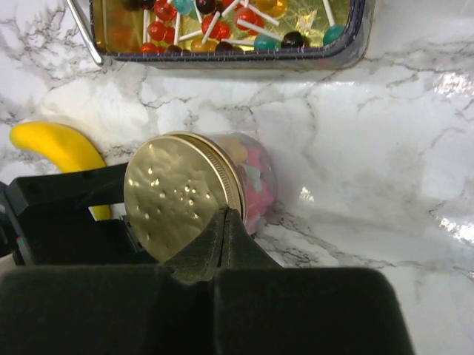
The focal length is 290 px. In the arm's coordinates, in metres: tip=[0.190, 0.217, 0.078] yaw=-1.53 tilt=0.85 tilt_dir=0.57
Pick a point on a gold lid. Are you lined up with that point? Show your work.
Gold lid: at (178, 180)
Where the gripper would land if it went straight down: (257, 202)
Gap right in the picture ≈ -0.032 m
Gap up in the picture ≈ 0.016 m
Picture right, in the arm's axes = (cos(yaw), sin(yaw)) = (cos(-1.53), sin(-1.53)) = (0.041, -0.999)
Picture up, in the arm's axes = (-sin(yaw), cos(yaw)) = (0.999, 0.041)
Move = gap right * picture right + gap up * picture up = -0.032 * (0.041, -0.999) + 0.016 * (0.999, 0.041) = (0.015, 0.033) m
Target = tip + move = (0.190, 0.217) + (0.015, 0.033) = (0.205, 0.250) m
Length of the move = sqrt(0.015^2 + 0.033^2) = 0.036 m
Lined up (within 0.02 m)? 0.036 >= 0.02, so no
